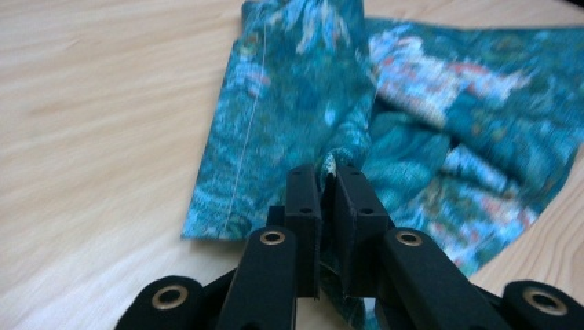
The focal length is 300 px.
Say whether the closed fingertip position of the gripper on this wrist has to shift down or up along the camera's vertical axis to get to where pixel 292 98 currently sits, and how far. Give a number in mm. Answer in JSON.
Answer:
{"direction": "up", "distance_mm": 43}

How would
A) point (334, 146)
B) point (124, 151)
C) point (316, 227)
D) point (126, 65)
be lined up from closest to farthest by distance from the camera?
point (316, 227) → point (334, 146) → point (124, 151) → point (126, 65)

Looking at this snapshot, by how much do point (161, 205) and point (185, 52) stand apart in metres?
0.12

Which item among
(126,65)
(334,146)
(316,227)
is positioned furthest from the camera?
(126,65)

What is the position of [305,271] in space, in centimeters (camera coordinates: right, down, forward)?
(0.3, 2.6, 7.4)

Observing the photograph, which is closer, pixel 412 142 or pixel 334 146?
pixel 334 146

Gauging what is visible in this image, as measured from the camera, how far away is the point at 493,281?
0.11 m

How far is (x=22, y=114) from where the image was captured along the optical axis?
0.513 feet

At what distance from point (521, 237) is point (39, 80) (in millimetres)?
270

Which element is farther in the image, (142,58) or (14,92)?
(142,58)

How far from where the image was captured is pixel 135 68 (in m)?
0.19

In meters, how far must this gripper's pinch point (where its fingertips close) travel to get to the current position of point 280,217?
0.03

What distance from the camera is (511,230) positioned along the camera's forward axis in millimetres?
128

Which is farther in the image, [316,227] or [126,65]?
[126,65]

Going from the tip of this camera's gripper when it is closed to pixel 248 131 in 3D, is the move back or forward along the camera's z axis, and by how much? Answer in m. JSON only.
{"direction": "forward", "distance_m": 0.032}

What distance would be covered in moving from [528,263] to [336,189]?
107mm

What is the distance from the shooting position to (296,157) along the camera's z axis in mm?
133

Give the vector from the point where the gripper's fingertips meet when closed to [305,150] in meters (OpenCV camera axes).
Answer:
(-0.004, -0.014, 0.022)

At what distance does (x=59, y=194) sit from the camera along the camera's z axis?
0.429 feet

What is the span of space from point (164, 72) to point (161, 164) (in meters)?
0.08

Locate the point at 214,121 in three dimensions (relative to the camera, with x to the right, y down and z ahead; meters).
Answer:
(-0.040, -0.022, 0.153)

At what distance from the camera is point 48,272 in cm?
11.1

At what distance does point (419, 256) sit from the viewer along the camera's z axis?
6.2 cm

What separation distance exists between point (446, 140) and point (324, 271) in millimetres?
101

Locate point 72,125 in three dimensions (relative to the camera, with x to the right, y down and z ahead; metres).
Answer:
(-0.115, -0.021, 0.156)

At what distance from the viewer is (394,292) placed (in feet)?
0.21

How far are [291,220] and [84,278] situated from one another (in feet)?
0.30
